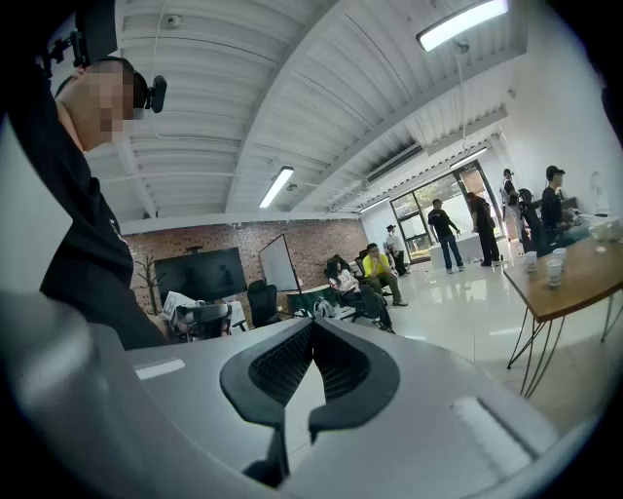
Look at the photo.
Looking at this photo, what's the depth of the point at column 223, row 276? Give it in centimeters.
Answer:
197.4 cm
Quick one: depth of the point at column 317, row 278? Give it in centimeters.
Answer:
395.5 cm
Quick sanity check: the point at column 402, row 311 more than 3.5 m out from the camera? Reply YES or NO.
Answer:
NO
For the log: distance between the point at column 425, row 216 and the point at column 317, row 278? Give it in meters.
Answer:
4.300 m
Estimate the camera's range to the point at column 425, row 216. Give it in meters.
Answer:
4.387 m
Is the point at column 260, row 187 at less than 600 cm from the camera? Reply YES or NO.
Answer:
YES
